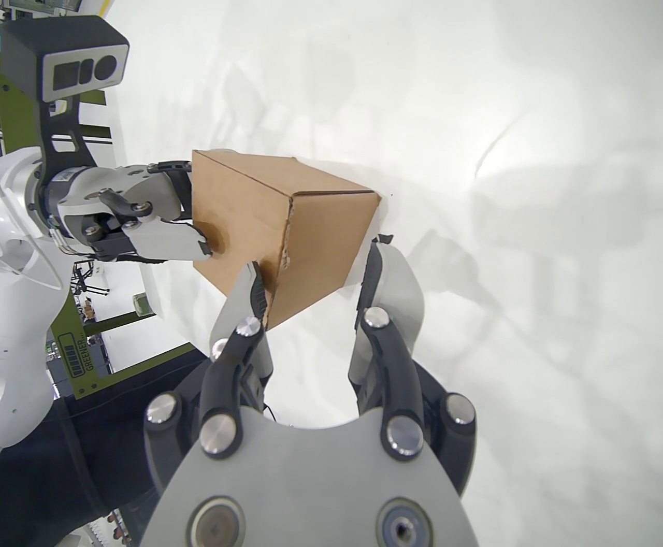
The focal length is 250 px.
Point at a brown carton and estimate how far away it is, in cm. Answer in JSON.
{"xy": [298, 219], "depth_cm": 11.1}
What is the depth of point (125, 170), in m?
0.193
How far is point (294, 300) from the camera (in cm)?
14.7
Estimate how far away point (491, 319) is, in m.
0.135
